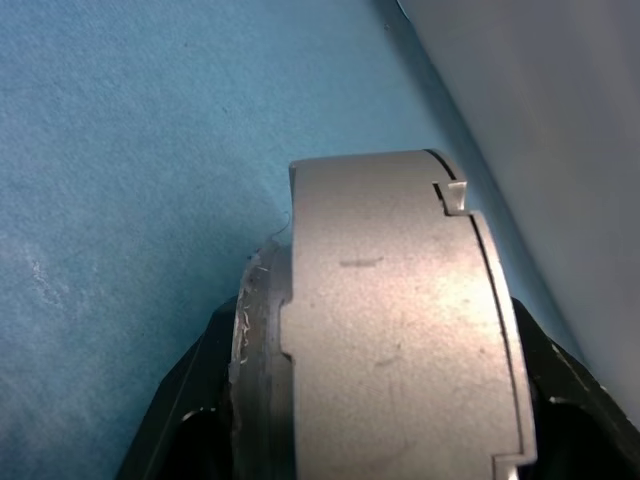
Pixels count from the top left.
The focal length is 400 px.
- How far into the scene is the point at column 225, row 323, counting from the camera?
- 8.4 centimeters
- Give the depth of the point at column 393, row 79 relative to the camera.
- 24.6 centimeters
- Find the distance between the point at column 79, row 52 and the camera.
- 10.8 centimeters
